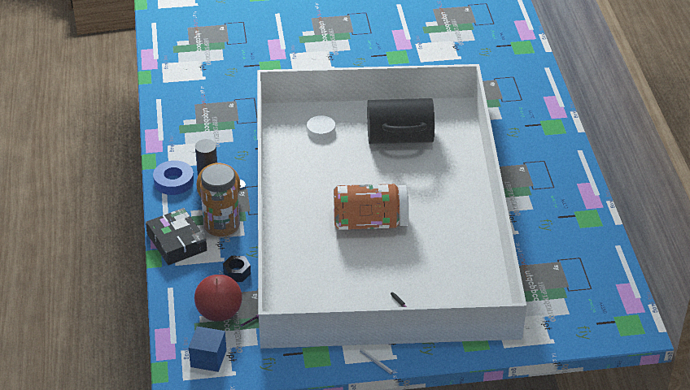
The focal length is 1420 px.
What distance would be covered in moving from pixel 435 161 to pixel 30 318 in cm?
106.0

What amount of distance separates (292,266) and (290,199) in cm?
16.1

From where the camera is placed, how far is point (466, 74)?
2.57 meters

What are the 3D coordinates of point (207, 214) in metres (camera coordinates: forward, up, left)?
(2.307, -0.032, 0.223)

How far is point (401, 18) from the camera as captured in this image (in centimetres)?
280.1

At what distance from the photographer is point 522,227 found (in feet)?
7.73

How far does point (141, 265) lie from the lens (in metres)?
3.17

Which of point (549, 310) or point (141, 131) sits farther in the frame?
point (141, 131)

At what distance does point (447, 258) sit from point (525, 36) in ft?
2.12

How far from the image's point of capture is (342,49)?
8.940 feet

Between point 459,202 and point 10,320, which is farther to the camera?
point 10,320

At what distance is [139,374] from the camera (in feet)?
9.62

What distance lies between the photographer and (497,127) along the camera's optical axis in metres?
2.55

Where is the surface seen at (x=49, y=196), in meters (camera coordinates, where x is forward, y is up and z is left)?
(3.337, -0.003, 0.695)

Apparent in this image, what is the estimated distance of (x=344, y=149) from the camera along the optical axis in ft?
8.20

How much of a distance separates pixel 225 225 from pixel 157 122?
0.34 metres

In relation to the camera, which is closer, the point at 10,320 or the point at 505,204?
the point at 505,204
